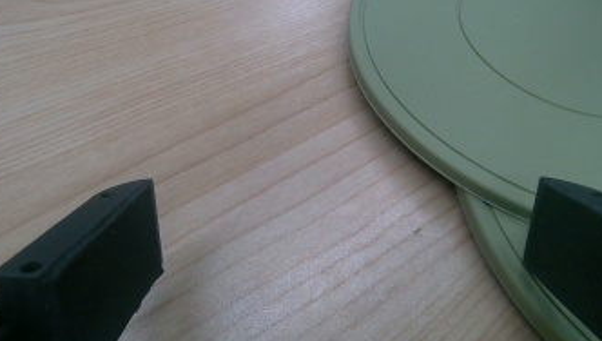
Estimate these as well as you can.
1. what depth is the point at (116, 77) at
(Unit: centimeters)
14.5 centimeters
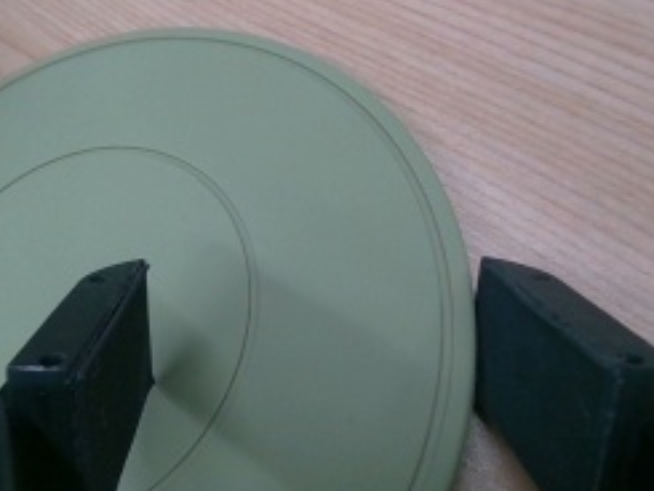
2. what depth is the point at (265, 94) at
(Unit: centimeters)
12.2 centimeters
